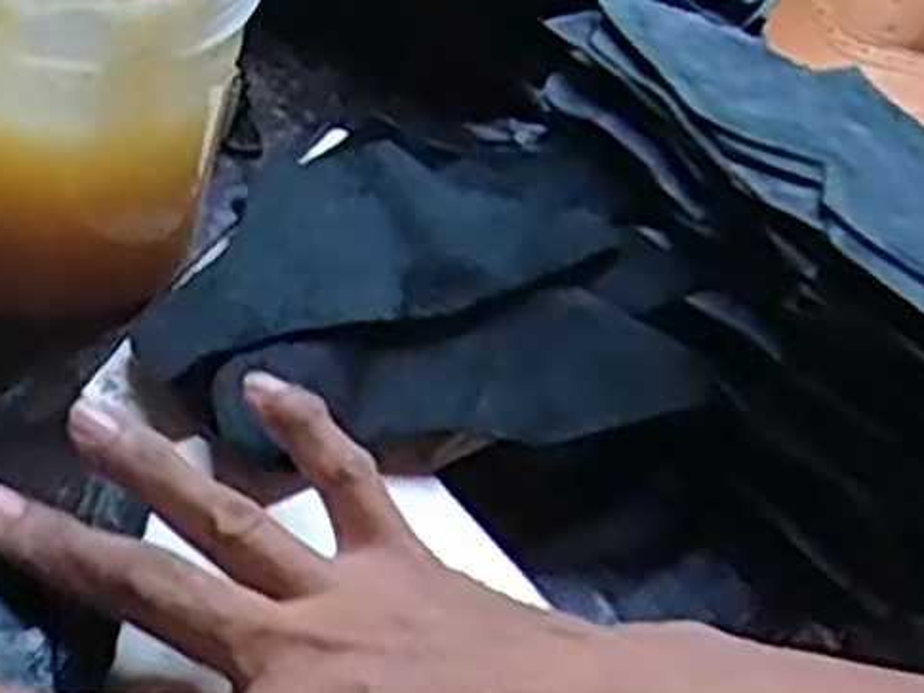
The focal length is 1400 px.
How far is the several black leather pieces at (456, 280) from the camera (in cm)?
43.4
